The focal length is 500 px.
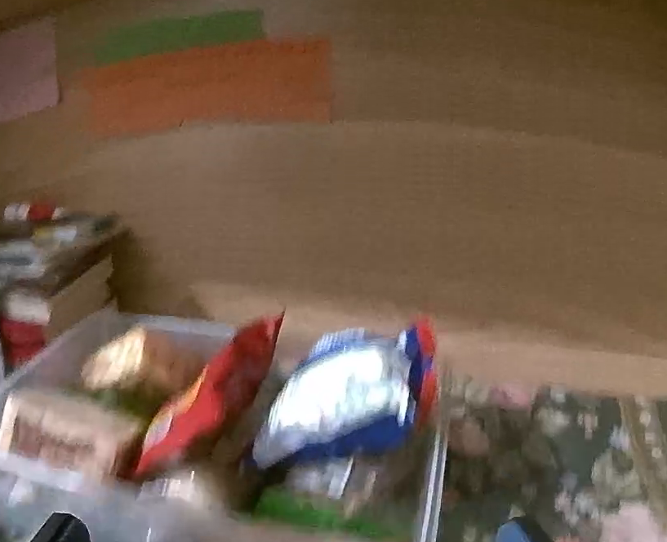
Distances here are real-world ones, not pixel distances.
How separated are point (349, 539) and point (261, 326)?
0.127 meters

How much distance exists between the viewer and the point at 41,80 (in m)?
0.377

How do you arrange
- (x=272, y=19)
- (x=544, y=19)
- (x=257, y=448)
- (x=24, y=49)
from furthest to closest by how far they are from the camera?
1. (x=24, y=49)
2. (x=272, y=19)
3. (x=544, y=19)
4. (x=257, y=448)

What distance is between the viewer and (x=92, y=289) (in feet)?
1.279

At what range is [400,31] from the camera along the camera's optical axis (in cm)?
32.0

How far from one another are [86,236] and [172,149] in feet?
0.320

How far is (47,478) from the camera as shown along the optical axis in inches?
7.44

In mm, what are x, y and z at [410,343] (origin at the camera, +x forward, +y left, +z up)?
(242, -37, -34)

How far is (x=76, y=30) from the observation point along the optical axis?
35.7cm

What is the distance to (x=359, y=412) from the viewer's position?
0.215 m

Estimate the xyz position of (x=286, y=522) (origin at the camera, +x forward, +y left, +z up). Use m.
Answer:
(0.218, 0.022, -0.118)

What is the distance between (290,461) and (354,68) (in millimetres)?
259

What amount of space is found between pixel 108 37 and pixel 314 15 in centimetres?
16.7

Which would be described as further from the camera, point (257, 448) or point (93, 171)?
point (93, 171)

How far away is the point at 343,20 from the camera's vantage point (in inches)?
12.80

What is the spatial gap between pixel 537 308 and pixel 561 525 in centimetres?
16.7

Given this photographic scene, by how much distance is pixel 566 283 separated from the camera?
13.92 inches

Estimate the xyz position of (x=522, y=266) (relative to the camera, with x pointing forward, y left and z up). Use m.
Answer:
(0.358, -0.139, 0.008)

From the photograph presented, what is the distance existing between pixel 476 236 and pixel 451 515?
19.4 centimetres

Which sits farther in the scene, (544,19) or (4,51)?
(4,51)

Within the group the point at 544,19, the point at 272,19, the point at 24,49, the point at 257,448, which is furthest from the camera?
the point at 24,49

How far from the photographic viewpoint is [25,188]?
1.374 ft

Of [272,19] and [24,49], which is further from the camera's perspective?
[24,49]
